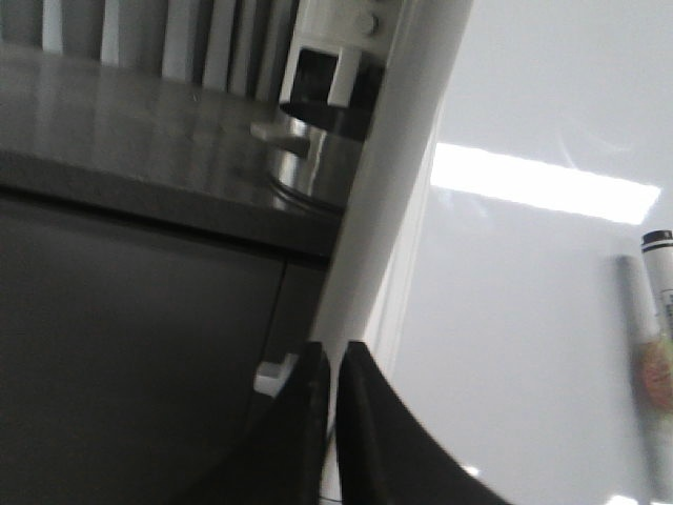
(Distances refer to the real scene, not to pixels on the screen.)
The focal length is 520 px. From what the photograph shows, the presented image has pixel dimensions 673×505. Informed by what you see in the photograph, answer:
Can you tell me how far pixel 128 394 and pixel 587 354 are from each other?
0.521 m

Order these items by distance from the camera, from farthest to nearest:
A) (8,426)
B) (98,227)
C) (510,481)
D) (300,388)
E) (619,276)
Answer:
(8,426)
(98,227)
(619,276)
(510,481)
(300,388)

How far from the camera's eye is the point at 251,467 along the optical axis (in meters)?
0.068

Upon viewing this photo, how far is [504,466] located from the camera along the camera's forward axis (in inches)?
9.12

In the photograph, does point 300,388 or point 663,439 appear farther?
point 663,439

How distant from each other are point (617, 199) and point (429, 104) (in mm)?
163

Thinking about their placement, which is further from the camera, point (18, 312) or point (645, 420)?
point (18, 312)

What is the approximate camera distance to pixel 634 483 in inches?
9.26

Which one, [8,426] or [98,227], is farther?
[8,426]

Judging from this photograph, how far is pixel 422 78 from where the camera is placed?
16.7cm

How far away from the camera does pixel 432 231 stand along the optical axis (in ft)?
0.858

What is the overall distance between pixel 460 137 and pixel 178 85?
854mm

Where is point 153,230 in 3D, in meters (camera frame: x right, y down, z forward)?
(-0.188, -0.001, 0.531)

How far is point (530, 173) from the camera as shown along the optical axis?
0.277m

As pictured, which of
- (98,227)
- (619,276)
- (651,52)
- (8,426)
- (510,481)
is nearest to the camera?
(510,481)

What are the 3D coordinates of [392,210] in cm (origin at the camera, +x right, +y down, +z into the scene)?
(1.9, -0.7, 17.4)

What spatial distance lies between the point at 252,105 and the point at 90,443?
0.637 metres

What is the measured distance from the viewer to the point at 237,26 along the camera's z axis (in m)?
0.985

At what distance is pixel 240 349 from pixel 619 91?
1.440ft

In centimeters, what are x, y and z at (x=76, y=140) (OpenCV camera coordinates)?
(-29.2, -10.2, 58.7)

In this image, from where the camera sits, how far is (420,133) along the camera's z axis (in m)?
0.170

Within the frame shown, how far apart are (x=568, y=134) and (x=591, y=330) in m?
0.107

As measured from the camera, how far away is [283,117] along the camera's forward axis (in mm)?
560
